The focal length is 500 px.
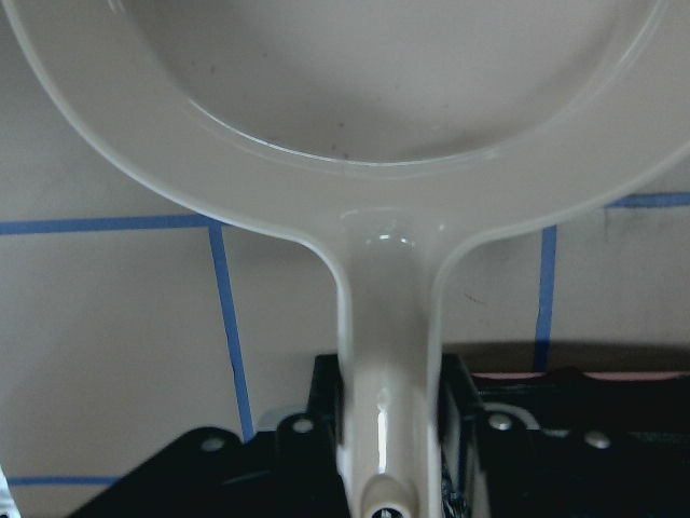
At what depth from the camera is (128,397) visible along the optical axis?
0.444 m

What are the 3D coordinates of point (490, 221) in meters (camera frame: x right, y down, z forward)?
(0.041, -0.011, 0.153)

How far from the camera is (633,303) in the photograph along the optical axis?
1.265 ft

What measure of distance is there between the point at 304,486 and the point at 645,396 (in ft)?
1.249

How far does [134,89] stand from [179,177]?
3.9 centimetres

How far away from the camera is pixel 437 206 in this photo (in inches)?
6.58

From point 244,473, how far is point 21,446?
0.492 m

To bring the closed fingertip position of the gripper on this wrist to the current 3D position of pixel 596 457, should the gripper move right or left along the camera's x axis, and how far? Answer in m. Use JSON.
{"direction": "right", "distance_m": 0.037}

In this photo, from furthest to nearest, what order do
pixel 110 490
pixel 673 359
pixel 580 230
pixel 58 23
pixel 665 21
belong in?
pixel 673 359
pixel 580 230
pixel 665 21
pixel 58 23
pixel 110 490

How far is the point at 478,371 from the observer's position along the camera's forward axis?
41.2 cm

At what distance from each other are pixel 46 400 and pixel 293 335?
0.239m

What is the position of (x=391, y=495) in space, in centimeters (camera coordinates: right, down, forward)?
(1.1, 6.7, 14.2)

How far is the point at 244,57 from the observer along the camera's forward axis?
0.183 meters

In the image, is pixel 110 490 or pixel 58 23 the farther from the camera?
pixel 58 23

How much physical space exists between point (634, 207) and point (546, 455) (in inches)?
12.44

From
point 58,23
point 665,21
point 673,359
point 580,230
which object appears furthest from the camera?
point 673,359

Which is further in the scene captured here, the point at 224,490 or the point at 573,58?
the point at 573,58

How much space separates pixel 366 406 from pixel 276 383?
0.302 m

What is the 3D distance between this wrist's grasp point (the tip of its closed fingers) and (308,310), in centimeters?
25.0

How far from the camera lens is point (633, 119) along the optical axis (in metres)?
0.161

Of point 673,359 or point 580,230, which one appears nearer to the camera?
point 580,230

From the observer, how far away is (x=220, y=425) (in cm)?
45.1

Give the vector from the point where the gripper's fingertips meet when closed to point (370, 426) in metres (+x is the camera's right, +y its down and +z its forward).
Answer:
(-0.007, 0.011, -0.013)

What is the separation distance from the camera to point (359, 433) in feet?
0.482

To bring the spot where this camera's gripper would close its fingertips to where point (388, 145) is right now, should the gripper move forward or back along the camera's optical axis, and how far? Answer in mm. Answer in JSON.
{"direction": "forward", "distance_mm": 33}

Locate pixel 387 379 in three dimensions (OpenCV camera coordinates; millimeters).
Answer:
(10, 36, 148)

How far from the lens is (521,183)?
0.551 ft
